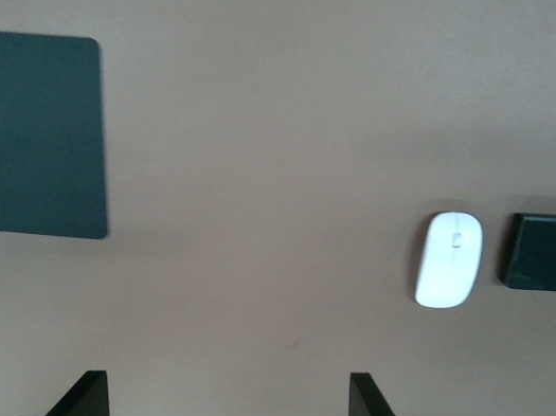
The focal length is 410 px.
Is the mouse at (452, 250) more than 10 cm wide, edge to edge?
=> no
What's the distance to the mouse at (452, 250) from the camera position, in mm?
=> ~432 mm
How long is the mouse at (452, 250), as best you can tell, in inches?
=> ~4.4 in
